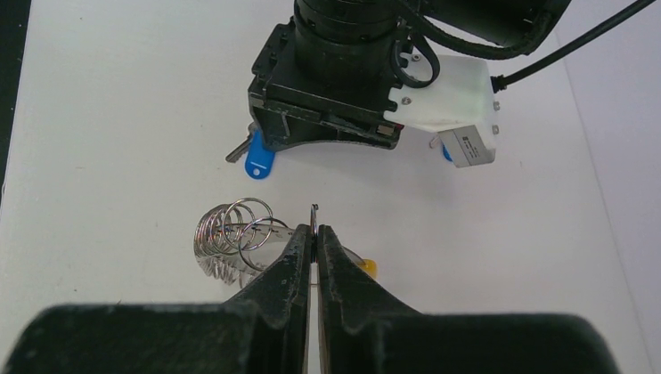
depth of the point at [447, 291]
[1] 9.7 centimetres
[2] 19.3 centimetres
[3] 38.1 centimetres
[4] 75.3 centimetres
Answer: 3
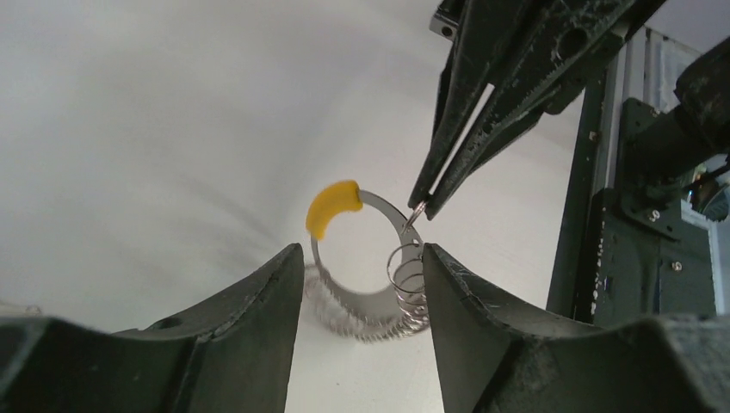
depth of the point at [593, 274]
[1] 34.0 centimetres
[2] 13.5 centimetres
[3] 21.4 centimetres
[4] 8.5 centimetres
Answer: 1
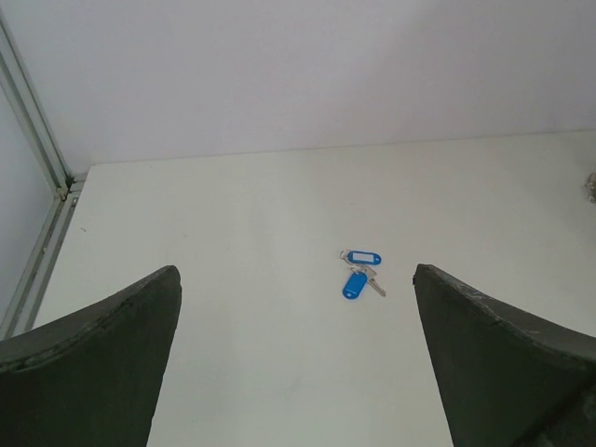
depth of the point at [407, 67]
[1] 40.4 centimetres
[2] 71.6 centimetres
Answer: 2
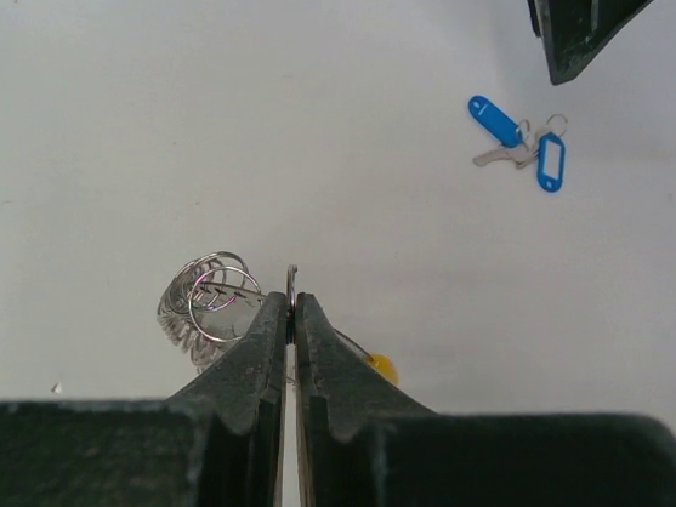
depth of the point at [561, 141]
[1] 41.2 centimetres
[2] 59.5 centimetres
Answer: 1
